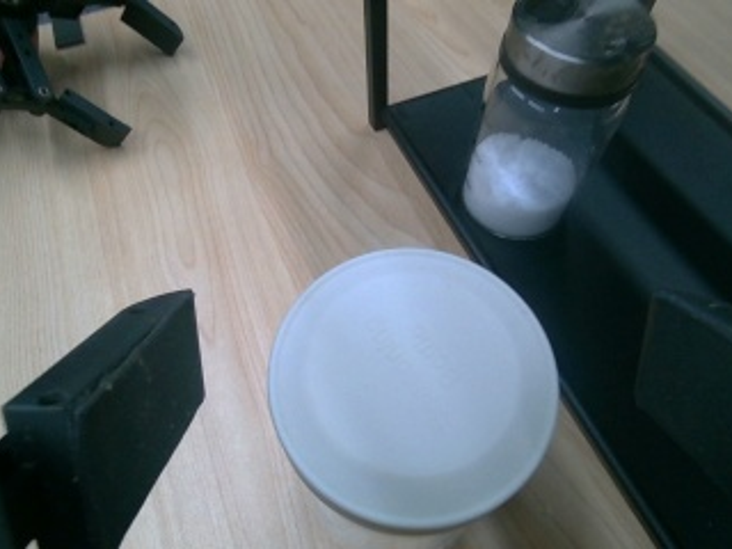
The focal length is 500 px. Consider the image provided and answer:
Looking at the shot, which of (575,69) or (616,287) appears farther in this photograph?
(616,287)

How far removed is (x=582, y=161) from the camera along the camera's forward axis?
0.743 ft

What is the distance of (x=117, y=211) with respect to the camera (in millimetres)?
304

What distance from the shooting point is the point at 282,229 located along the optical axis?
0.294 meters

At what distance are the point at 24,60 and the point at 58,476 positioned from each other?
318mm

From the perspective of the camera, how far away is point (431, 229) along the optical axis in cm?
29.0

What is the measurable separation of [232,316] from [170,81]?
0.206 meters

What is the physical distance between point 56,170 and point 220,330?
16.9 centimetres

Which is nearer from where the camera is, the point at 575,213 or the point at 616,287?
the point at 616,287

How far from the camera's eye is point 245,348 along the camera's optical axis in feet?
0.839

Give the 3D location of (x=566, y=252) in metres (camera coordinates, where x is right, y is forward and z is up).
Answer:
(0.109, 0.270, 0.012)

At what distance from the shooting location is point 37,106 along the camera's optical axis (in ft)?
0.968

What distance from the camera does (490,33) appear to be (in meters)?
0.385

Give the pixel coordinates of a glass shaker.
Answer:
[554,126]

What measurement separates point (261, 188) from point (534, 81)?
0.579 feet

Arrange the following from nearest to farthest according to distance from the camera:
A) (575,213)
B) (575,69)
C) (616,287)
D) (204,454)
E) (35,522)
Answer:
1. (35,522)
2. (575,69)
3. (204,454)
4. (616,287)
5. (575,213)

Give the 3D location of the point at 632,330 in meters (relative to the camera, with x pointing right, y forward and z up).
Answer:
(0.133, 0.246, -0.028)

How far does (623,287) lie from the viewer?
10.20 inches
